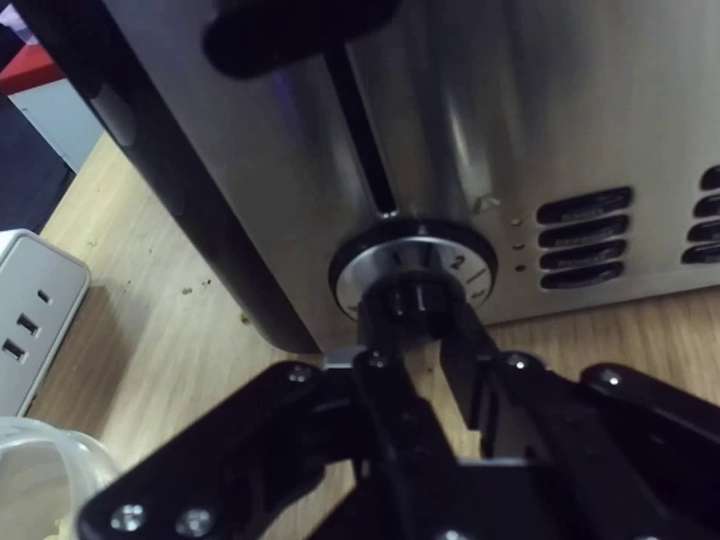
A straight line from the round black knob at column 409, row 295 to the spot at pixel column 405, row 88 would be 5.9 centimeters long.
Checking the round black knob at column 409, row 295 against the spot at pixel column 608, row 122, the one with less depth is the spot at pixel column 608, row 122.
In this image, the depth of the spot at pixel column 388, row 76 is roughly 11.7 centimeters.
